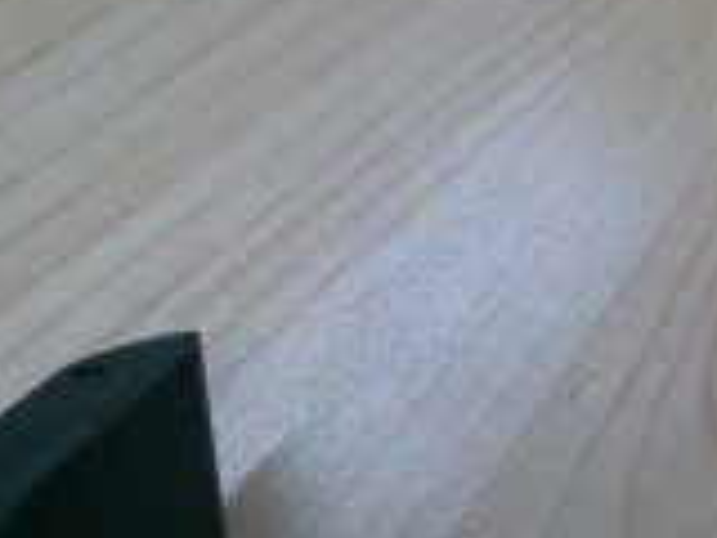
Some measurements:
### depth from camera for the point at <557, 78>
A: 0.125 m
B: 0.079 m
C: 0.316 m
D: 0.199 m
A: 0.125 m

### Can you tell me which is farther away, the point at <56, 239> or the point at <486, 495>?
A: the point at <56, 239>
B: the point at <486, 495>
A: the point at <56, 239>

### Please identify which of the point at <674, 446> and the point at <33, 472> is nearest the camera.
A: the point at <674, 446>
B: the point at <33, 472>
B: the point at <33, 472>

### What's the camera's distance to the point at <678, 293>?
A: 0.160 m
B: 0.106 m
B: 0.106 m

